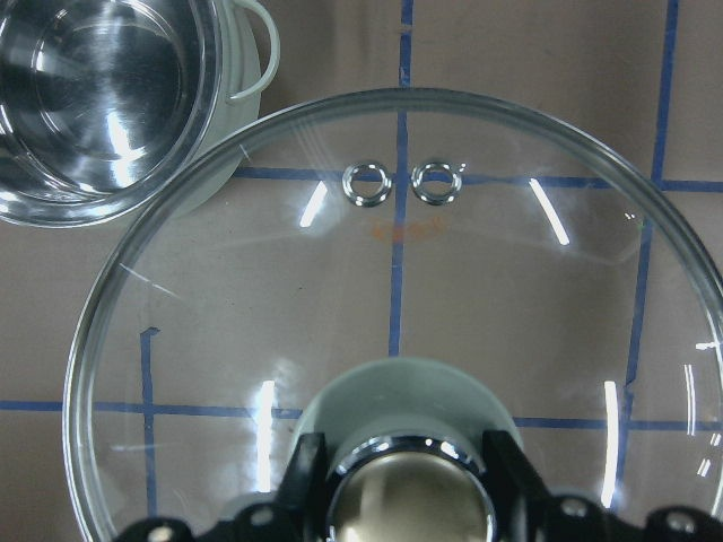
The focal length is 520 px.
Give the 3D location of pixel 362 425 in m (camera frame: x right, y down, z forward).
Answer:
(-0.002, 0.045, 0.148)

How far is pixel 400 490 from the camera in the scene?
0.414 feet

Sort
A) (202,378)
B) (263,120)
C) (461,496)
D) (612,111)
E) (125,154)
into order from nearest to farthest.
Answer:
1. (461,496)
2. (263,120)
3. (125,154)
4. (612,111)
5. (202,378)

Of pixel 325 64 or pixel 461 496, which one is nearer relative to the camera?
pixel 461 496

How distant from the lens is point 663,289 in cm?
50.0

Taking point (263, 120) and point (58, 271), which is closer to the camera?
point (263, 120)

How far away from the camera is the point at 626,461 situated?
52.5 centimetres

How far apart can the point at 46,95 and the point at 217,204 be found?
0.539ft

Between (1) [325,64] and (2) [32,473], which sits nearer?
(1) [325,64]

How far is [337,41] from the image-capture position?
471mm

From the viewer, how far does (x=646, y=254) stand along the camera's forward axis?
0.495 m

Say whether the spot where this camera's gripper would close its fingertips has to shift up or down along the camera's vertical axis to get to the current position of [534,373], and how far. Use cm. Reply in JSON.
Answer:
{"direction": "down", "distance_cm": 4.4}

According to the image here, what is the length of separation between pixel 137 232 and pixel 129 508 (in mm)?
440

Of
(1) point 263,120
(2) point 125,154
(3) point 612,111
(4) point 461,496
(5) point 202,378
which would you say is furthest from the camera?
(5) point 202,378

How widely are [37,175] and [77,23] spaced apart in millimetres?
135

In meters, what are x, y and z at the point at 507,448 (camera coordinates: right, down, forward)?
(0.038, 0.049, 0.140)

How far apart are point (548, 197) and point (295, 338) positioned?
276 millimetres

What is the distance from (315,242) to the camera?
19.60 inches

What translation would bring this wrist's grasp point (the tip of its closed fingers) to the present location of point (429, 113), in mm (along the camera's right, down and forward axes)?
(14, -121, 47)

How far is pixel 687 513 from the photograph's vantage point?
101 millimetres

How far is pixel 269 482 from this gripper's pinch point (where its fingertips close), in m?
0.419

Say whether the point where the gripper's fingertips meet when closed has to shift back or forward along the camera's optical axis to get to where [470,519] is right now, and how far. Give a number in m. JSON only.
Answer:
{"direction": "back", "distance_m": 0.035}

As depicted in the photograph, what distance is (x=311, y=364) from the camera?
515mm

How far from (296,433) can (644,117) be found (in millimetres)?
461

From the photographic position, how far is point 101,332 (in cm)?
19.4

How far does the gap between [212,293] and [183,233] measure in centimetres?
6.3

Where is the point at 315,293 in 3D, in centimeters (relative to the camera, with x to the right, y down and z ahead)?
(-5.1, 2.5, 50.5)
